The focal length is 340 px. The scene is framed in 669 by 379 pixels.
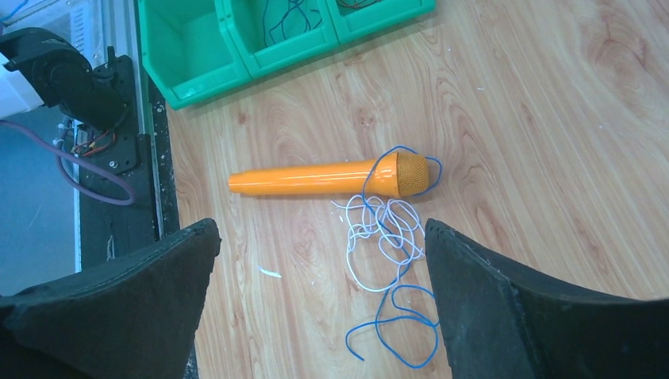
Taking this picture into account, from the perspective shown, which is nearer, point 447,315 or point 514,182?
point 447,315

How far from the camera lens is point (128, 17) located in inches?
22.32

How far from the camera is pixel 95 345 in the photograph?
7.3 centimetres

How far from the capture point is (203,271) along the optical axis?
13.2cm

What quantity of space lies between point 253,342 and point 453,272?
0.34 meters

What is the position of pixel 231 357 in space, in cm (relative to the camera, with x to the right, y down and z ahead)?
(-11.8, 19.3, 38.8)

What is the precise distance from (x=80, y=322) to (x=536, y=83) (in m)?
0.44

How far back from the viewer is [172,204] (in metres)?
0.46

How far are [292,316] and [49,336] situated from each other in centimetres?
34.1

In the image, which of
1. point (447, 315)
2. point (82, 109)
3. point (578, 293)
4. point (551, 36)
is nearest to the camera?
point (578, 293)

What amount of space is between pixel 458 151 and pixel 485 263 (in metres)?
0.31

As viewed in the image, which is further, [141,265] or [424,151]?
[424,151]

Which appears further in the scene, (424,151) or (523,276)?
(424,151)

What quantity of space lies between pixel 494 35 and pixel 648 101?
16.9cm

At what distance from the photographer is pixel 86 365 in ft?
0.23

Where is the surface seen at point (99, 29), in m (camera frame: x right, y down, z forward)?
(-0.403, -0.274, 0.574)

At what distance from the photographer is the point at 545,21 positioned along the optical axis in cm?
39.2

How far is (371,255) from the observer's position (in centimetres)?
37.7

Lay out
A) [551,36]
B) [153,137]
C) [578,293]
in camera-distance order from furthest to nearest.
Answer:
[153,137], [551,36], [578,293]

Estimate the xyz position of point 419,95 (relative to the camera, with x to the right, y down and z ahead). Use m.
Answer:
(0.102, -0.112, 0.409)

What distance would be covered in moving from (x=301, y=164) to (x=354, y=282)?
0.16 meters

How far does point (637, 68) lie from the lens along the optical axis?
35.6 centimetres

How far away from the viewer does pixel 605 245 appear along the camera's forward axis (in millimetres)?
325
